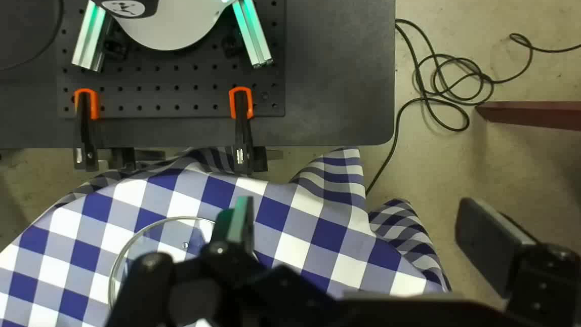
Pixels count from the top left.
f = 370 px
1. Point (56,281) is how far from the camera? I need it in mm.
586 mm
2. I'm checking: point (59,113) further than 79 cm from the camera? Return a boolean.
false
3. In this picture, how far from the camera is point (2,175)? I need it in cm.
145.4 cm
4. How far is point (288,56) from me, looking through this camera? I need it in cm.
47.0 cm
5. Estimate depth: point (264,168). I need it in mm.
536 mm
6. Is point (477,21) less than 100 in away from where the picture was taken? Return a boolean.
true
